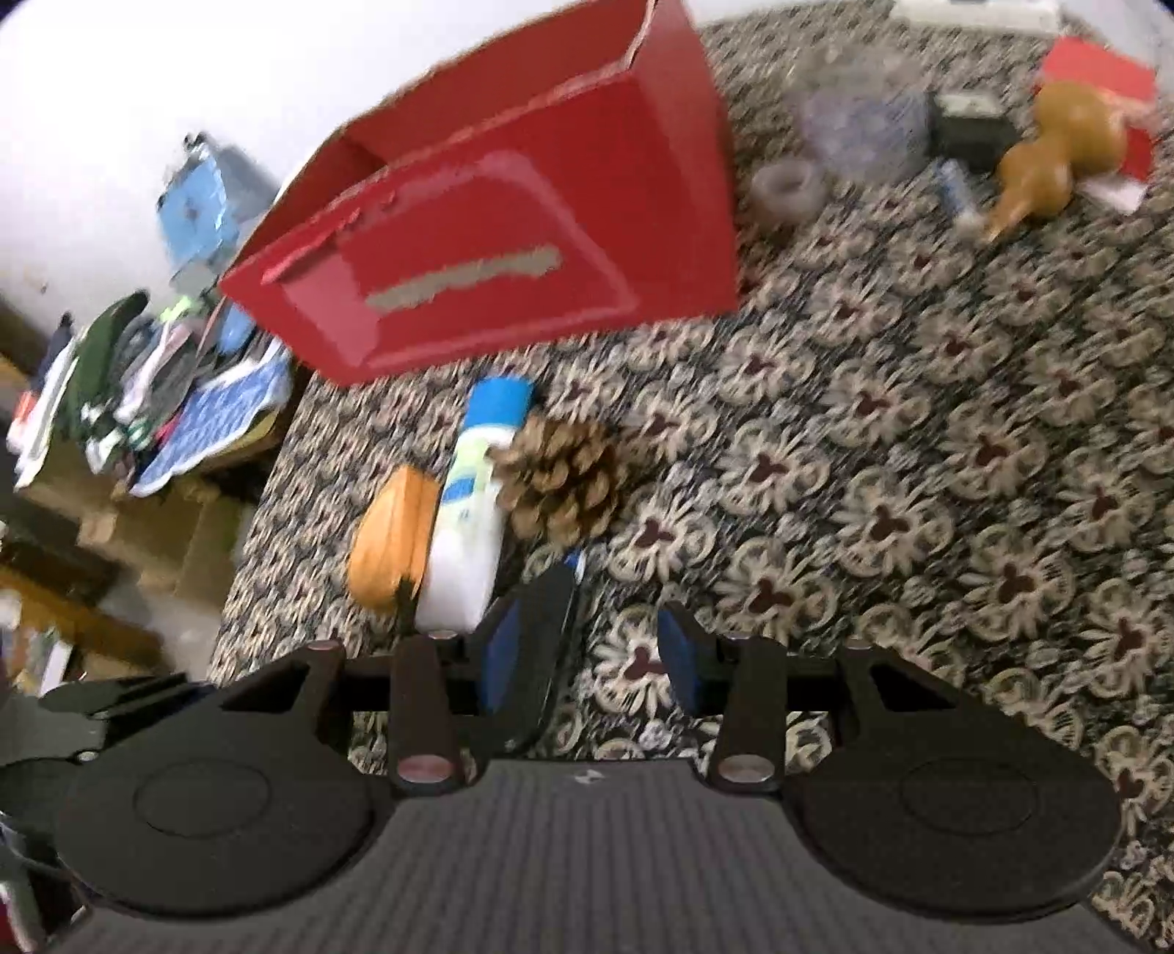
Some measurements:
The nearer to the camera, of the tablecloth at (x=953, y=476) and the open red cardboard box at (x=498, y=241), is the tablecloth.
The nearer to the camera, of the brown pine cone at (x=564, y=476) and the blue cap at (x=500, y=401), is the brown pine cone.
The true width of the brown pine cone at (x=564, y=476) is five centimetres.
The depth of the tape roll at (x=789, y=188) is twenty-six centimetres.
